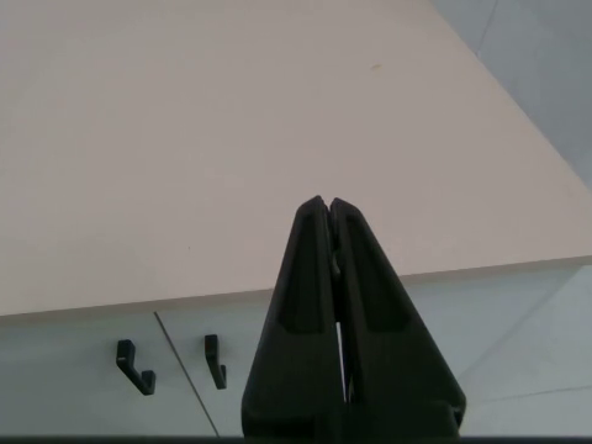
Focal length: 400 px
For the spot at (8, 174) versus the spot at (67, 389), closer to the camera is the spot at (8, 174).
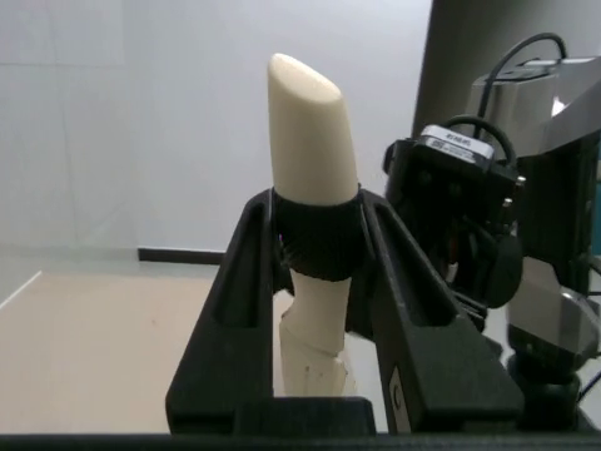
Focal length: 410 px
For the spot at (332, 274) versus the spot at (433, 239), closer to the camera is the spot at (332, 274).
